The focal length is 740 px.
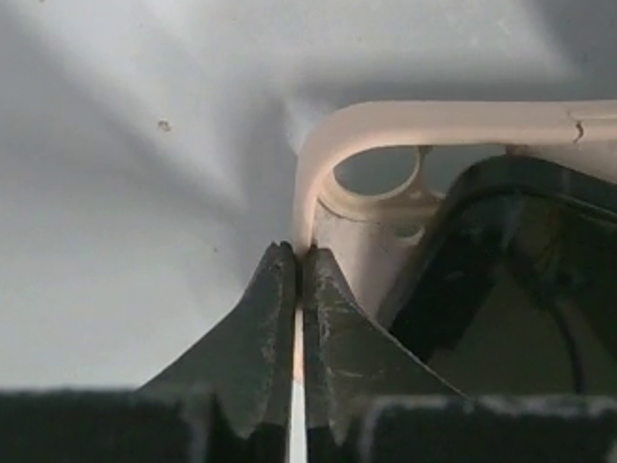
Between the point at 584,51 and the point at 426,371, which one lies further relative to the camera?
the point at 584,51

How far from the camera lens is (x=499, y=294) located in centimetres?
14.5

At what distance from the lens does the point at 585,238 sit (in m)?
0.14

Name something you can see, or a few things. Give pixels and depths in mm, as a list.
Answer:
- beige phone case [550,117]: 145 mm

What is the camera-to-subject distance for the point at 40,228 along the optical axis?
151 mm

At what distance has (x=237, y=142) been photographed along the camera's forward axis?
149 millimetres

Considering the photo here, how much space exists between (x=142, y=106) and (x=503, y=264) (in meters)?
0.08

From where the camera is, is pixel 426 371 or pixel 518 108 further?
pixel 518 108

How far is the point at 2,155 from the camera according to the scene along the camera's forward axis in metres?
0.14

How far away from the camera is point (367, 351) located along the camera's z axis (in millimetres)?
92

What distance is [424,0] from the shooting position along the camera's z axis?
0.466 ft

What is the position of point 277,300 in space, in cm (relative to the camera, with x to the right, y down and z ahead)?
(-0.5, 1.0, 11.2)

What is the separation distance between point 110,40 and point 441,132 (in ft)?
0.21

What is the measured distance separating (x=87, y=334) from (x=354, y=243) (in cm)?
6.3

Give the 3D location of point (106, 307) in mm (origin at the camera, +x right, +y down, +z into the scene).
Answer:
(-45, 16, 162)

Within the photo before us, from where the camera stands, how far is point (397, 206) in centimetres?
15.5

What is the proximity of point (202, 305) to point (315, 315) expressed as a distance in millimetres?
65

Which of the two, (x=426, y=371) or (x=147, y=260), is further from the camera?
(x=147, y=260)
